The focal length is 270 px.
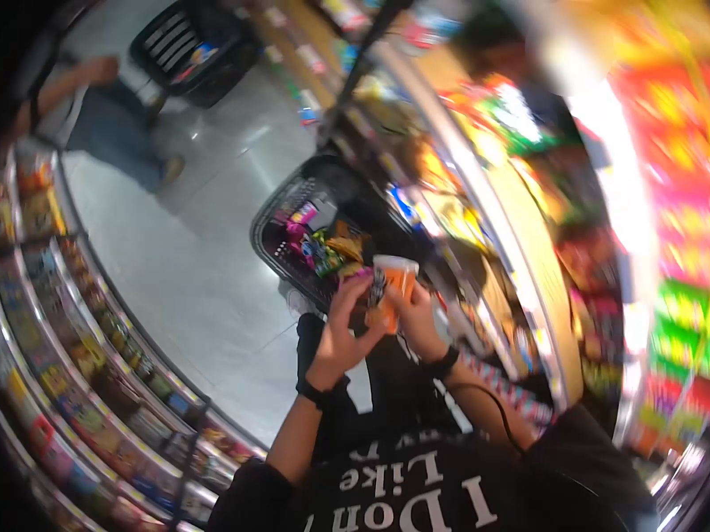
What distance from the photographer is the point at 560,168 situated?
0.338m

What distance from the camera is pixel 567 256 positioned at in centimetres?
45.1

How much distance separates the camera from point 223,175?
1128 mm

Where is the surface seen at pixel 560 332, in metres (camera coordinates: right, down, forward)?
(0.516, 0.170, 0.533)

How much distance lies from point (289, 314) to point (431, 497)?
3.622 ft

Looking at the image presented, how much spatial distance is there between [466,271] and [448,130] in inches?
18.74

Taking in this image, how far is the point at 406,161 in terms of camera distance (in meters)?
0.637

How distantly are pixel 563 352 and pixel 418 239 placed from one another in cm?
61.1

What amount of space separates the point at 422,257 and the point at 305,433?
78.0 centimetres

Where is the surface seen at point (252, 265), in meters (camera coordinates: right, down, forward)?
(-0.479, -0.006, 1.211)

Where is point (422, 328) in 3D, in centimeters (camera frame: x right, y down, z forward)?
(9.9, 9.3, 38.8)

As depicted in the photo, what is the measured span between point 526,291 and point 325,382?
44.0 cm

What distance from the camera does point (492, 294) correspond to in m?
0.775

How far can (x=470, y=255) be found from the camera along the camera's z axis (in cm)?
74.7

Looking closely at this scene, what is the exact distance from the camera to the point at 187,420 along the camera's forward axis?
1004 millimetres

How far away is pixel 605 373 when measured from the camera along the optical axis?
0.485 metres

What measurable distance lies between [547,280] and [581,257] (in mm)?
98

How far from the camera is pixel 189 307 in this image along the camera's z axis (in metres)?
1.309
